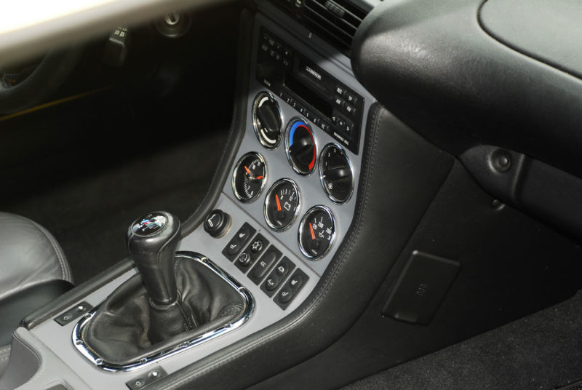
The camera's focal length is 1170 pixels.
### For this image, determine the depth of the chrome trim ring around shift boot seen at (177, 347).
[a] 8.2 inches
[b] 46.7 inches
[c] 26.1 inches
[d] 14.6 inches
b

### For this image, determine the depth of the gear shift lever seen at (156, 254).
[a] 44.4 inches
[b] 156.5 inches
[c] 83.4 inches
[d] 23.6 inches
a

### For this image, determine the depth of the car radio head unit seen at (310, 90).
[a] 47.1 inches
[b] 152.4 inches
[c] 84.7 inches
a

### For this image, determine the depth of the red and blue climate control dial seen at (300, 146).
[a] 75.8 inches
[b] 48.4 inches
b

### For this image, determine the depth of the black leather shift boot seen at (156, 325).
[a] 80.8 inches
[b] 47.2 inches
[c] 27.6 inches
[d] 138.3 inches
b

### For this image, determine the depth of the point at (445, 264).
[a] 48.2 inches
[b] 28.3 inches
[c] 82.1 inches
a

